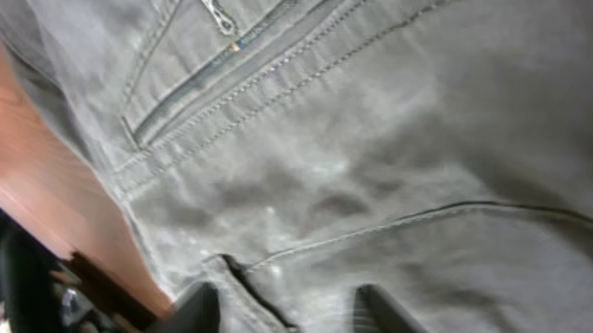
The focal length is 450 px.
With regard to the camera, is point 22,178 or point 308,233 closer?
point 308,233

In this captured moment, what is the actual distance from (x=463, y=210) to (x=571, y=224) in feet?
0.085

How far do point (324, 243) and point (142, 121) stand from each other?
0.089 metres

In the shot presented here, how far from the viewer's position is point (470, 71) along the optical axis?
0.114m

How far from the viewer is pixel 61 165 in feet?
1.235

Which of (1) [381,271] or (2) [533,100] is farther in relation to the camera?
(1) [381,271]

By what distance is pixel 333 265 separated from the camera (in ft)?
0.528

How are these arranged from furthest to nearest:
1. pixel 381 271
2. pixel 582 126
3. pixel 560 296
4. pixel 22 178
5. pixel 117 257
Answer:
pixel 22 178 → pixel 117 257 → pixel 381 271 → pixel 560 296 → pixel 582 126

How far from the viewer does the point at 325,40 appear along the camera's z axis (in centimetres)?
12.6

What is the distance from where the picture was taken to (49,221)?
515mm

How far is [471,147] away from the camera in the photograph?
12.0 cm

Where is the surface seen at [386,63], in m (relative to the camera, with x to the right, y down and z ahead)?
(0.024, -0.028, 0.122)

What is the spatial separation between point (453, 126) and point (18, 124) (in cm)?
41.4

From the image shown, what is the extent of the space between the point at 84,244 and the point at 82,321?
0.076 m

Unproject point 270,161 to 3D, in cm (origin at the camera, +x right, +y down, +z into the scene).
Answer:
(-0.9, -0.2, 15.4)

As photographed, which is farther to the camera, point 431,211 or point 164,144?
point 164,144

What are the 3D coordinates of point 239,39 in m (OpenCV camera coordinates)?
(-0.018, -0.040, 0.139)

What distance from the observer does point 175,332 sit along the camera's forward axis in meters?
0.070

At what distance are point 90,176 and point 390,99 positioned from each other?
0.286 m

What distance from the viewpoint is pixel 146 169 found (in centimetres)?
19.6

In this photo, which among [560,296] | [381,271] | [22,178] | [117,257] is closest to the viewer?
[560,296]

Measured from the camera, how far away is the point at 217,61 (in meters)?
0.148

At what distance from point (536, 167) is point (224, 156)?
0.331ft
